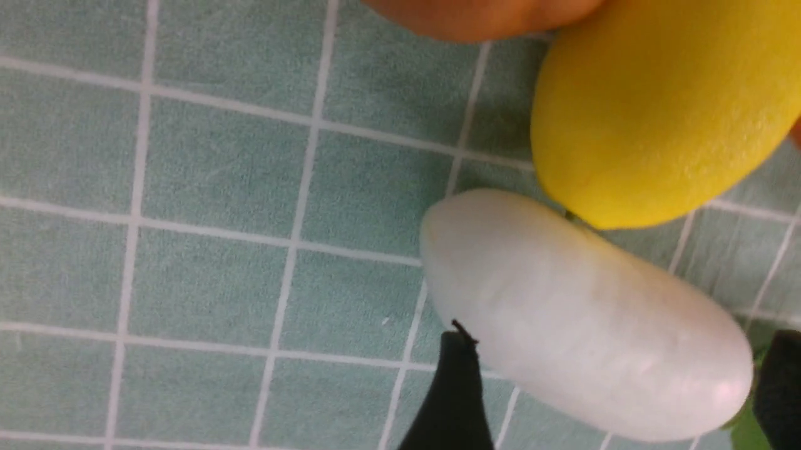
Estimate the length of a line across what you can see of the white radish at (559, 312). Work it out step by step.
Physical size ≈ 9.4 cm
Endpoints: (420, 237), (738, 409)
Apparent size = sqrt((738 - 420)^2 + (409 - 237)^2) = 362 px
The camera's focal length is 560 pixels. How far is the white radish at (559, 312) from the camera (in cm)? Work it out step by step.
Distance from the camera = focal length * physical size / apparent size = 560 * 9.4 / 362 = 14.5 cm
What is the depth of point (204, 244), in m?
0.184
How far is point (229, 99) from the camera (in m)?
0.173
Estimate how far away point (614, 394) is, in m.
0.166
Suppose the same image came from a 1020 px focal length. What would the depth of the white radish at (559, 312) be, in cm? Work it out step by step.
Distance from the camera = focal length * physical size / apparent size = 1020 * 9.4 / 362 = 26.5 cm
